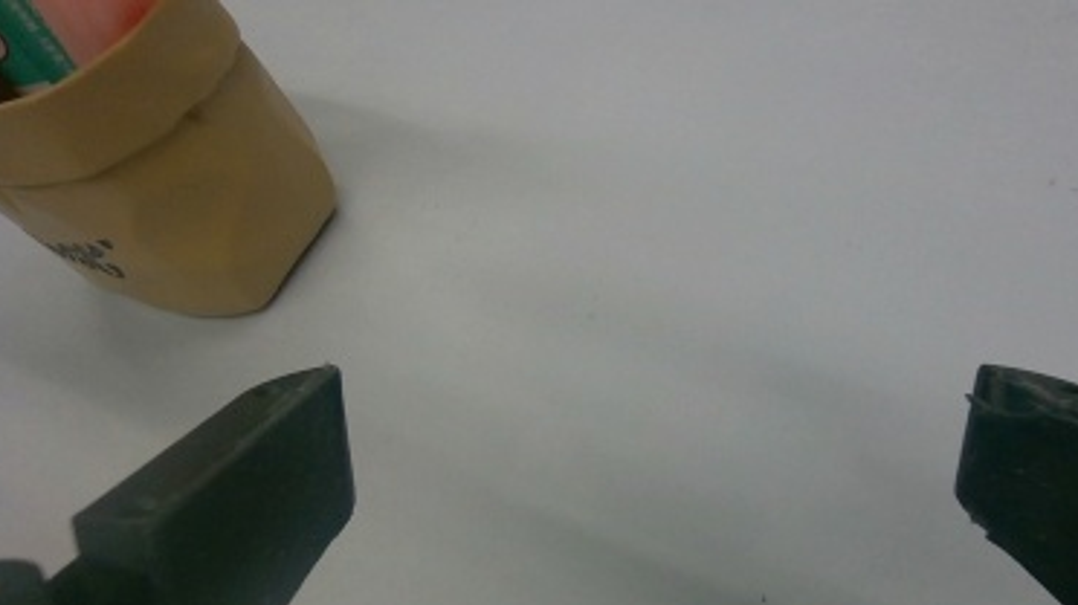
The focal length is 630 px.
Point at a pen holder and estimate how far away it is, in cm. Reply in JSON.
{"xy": [152, 166], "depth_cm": 13.9}
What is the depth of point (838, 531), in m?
0.133
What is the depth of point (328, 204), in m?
0.192
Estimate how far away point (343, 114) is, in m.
0.227
